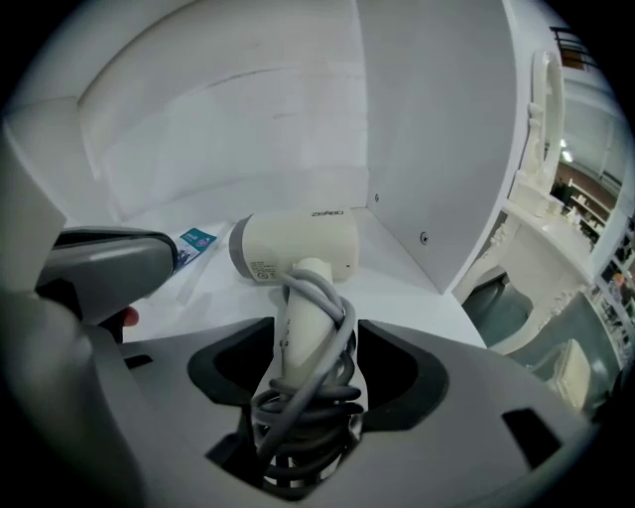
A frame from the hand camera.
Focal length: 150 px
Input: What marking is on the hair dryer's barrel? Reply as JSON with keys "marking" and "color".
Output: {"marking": "printed lettering", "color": "dark"}
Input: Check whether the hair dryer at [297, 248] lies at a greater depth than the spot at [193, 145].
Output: No.
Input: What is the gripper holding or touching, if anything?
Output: The gripper appears to be holding the hair dryer by its cord-wrapped handle.
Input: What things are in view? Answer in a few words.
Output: Hair dryer, wrapped cord, blue packet, white cabinet, white vanity with mirror
